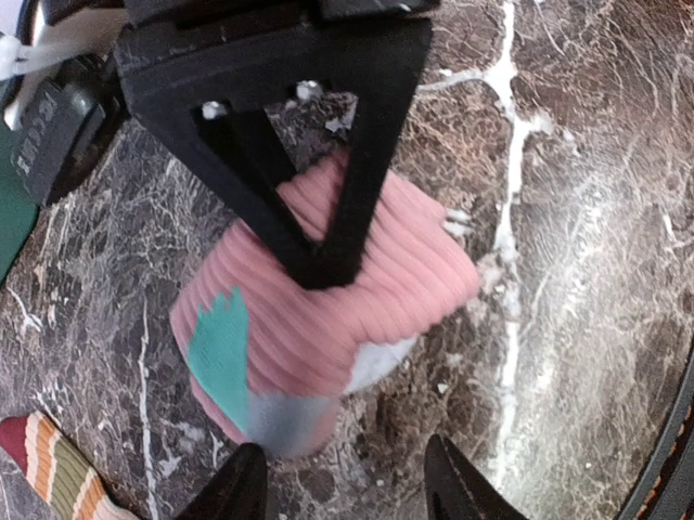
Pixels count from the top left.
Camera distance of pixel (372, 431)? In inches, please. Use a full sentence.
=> The estimated depth of pixel (372, 431) from the camera is 5.3 in.
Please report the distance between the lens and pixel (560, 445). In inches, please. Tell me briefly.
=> The camera is separated from pixel (560, 445) by 4.5 in.
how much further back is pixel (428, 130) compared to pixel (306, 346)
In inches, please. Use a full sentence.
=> Along the depth axis, pixel (428, 130) lies beyond pixel (306, 346) by 1.8 in.
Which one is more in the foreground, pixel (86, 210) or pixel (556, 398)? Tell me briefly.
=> Depth-wise, of pixel (86, 210) and pixel (556, 398), the nearer is pixel (556, 398).
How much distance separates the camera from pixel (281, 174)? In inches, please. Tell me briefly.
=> Along the camera's viewing axis, pixel (281, 174) is 4.8 in out.
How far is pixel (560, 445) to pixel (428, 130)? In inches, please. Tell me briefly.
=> Straight-line distance, pixel (560, 445) to pixel (428, 130): 5.4 in.
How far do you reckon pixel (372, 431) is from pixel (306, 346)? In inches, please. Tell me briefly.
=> The estimated distance from pixel (306, 346) to pixel (372, 431) is 2.5 in.
